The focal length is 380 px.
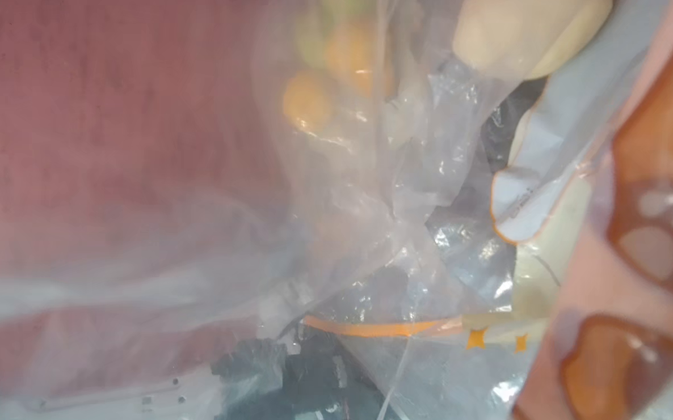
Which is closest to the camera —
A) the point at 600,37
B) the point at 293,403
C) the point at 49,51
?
the point at 600,37

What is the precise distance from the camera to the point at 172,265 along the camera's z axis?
654 millimetres

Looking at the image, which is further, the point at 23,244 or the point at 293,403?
the point at 23,244

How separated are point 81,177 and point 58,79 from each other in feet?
0.417

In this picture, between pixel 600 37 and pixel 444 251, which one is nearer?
pixel 600 37

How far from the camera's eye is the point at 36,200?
0.546 meters

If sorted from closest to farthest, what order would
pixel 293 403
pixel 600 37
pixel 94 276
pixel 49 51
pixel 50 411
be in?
pixel 600 37, pixel 50 411, pixel 293 403, pixel 49 51, pixel 94 276

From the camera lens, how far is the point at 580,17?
21.3cm

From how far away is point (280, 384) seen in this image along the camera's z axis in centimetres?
40.0

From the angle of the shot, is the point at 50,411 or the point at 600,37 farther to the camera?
the point at 50,411

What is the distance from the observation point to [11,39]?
0.498m

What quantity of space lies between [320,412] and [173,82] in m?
0.488

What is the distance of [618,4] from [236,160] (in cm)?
55.5

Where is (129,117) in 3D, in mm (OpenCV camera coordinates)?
(-309, -128, 576)

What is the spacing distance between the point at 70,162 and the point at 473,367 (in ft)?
1.920

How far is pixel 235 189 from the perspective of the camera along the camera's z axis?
0.673 meters

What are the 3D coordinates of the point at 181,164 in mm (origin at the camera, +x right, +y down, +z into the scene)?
(-252, -67, 623)

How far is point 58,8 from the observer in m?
0.513

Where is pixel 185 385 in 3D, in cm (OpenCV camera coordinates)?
(-14.9, 16.2, 36.8)

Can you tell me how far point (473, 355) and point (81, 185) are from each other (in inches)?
22.60

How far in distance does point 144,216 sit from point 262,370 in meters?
0.350

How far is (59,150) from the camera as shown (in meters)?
0.546

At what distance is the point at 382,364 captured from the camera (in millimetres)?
395
